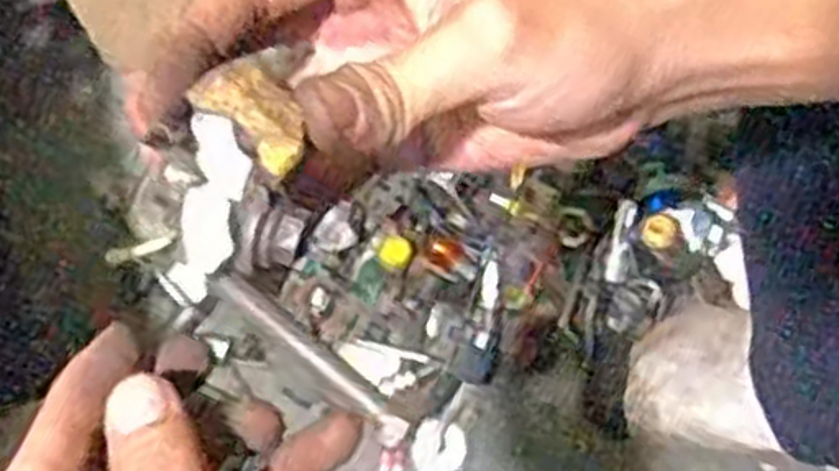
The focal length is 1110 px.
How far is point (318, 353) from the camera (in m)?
0.242
